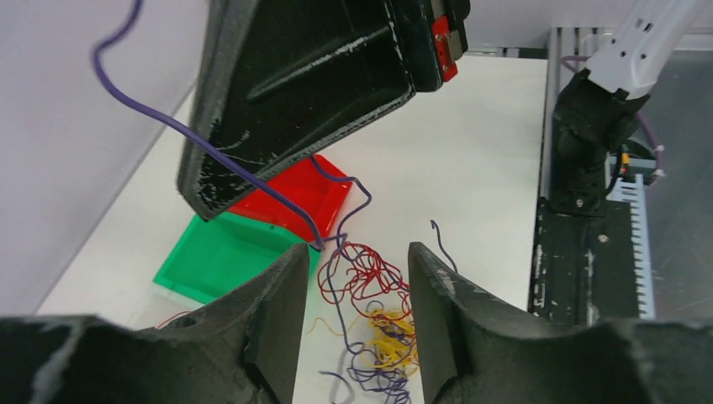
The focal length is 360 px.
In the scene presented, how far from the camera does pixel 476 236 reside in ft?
1.651

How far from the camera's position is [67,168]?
60.0 centimetres

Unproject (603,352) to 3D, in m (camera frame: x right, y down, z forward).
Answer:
(0.023, 0.014, 0.034)

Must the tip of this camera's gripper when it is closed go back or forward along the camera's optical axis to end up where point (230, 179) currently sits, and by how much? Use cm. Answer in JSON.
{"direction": "back", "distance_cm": 4.2}

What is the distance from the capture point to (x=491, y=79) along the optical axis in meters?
0.650

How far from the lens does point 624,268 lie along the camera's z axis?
0.444 m

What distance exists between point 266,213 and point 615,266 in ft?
1.613

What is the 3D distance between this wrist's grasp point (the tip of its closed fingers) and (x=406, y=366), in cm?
33.6

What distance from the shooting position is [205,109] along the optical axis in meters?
0.100

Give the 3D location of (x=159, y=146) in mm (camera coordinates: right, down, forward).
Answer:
(-402, -111, 713)

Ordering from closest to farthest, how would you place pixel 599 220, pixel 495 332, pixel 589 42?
1. pixel 495 332
2. pixel 599 220
3. pixel 589 42

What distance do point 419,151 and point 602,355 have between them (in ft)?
1.879

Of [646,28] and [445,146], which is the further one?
[445,146]

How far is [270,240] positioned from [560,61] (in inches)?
22.88

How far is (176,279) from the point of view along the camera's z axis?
476 mm

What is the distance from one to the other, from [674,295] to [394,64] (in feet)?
1.609

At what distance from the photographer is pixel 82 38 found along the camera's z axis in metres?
0.592

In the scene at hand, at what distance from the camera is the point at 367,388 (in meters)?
0.429

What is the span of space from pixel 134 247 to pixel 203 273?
6.18 inches

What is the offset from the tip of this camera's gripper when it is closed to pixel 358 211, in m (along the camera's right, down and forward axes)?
(-0.004, -0.006, 0.406)

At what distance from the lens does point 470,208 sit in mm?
527

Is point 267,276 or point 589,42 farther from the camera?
point 589,42

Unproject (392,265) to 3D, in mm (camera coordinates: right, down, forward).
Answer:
(41, 86, 501)

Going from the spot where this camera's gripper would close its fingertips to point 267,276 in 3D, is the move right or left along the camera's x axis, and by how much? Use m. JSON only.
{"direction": "left", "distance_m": 0.025}

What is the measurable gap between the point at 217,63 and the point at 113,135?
28.15 inches

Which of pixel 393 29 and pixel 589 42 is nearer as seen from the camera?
pixel 393 29

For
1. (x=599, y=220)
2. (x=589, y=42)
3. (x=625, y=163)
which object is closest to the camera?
(x=599, y=220)
